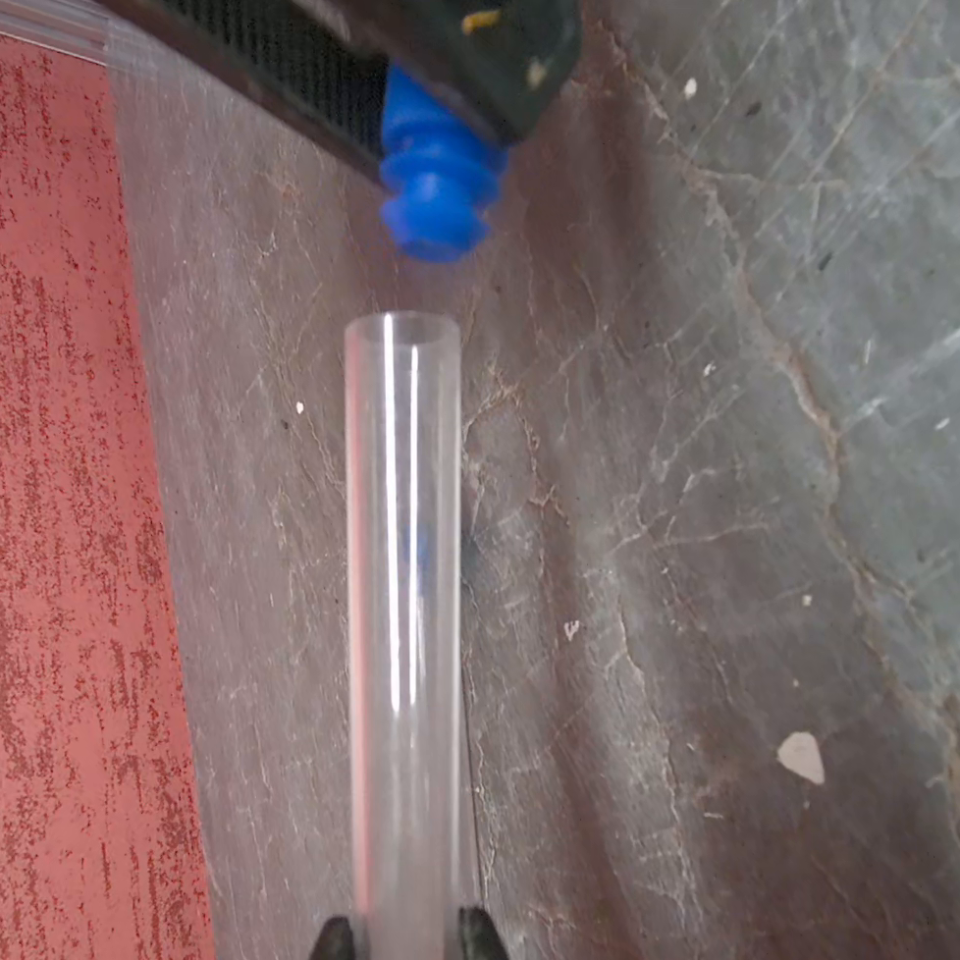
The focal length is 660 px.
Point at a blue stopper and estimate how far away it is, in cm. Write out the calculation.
Pixel: (444, 168)
Edges: (383, 160), (499, 176)
Apparent size = sqrt((499 - 383)^2 + (176 - 160)^2) = 117 px
Actual size ≈ 1.4 cm
Distance from the camera = focal length * actual size / apparent size = 660 * 1.4 / 117 = 7.9 cm
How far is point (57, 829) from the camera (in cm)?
48.4
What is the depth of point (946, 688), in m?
0.11
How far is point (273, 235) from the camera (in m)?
0.32
